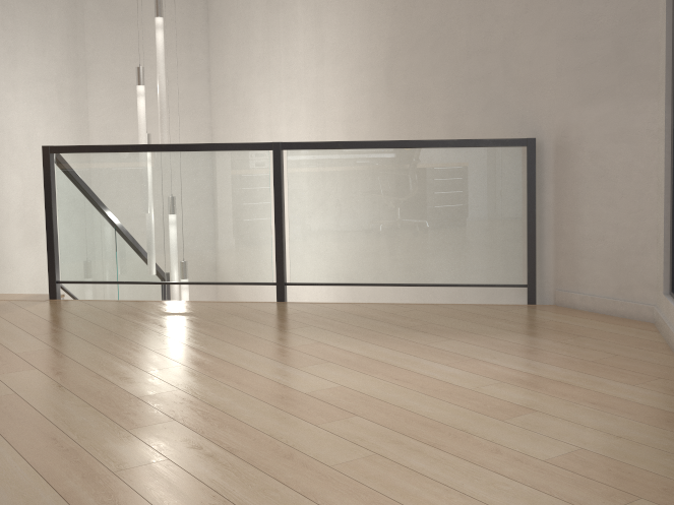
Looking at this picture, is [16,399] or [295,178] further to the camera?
[295,178]

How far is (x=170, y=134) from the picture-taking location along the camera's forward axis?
351 inches

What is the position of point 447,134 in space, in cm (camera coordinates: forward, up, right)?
(606, 80, 75)

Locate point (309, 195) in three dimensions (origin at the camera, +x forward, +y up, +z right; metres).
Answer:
(5.62, 0.35, -0.17)

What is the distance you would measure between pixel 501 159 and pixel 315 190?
1163 mm

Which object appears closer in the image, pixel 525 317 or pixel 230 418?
pixel 230 418

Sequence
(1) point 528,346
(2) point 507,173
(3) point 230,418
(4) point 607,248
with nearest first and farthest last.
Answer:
1. (3) point 230,418
2. (1) point 528,346
3. (4) point 607,248
4. (2) point 507,173

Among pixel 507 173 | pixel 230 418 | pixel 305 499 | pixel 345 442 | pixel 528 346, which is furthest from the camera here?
pixel 507 173

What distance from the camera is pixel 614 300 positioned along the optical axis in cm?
496

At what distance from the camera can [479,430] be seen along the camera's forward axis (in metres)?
3.08

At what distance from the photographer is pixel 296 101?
770 centimetres

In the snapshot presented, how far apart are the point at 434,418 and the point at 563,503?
0.84 m

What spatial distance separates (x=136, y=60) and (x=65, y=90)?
34.5 inches

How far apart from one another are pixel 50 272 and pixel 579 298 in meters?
3.38

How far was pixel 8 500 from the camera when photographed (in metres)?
2.63

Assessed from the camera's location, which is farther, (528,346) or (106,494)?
(528,346)

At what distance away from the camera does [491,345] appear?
14.2ft

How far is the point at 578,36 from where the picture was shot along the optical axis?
16.5 ft

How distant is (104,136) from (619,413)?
21.1 ft

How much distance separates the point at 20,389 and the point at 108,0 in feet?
18.2

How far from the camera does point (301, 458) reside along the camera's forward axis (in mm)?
2871

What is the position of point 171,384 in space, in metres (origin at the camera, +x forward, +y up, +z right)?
(3.81, -0.55, -0.68)

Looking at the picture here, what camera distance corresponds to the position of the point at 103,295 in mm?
6720
